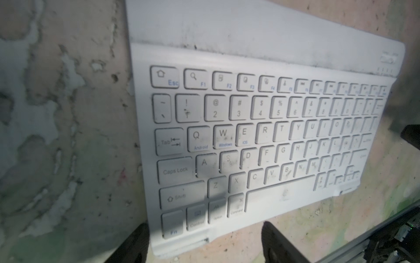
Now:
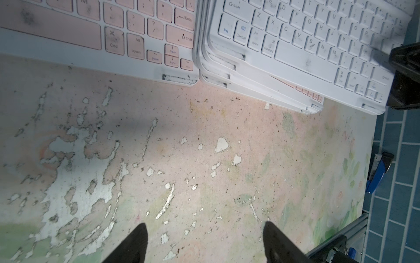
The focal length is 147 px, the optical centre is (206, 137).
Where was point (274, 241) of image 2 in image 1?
on the gripper
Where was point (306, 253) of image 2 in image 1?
[370, 231]
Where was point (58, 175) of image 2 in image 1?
out of view
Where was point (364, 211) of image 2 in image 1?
out of view
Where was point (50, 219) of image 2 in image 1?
out of view
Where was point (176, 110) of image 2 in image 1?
out of view
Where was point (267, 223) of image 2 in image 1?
on the gripper
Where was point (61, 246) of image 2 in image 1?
out of view
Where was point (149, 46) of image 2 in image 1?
out of view
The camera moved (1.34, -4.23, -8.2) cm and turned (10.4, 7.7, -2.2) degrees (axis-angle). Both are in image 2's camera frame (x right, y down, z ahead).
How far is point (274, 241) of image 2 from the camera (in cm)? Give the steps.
In image 1: it moves with the camera, so can't triangulate
Estimated depth: about 7.7 cm
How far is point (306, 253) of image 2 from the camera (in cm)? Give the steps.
In image 1: (370, 231)
Lens distortion: small, but non-square pixels can throw off triangulation
Estimated depth: about 34.3 cm
